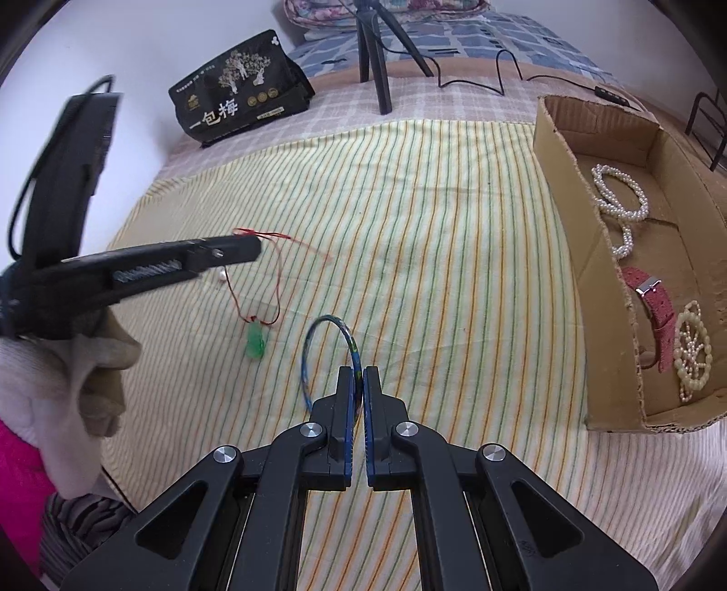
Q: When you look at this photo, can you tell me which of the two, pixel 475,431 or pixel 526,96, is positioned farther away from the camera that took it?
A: pixel 526,96
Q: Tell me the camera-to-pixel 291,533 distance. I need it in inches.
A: 1.6
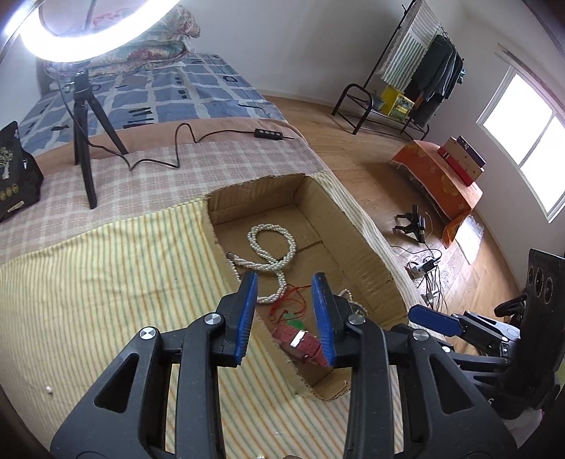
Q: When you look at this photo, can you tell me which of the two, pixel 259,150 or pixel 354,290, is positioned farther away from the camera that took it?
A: pixel 259,150
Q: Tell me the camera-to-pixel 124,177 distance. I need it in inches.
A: 11.1
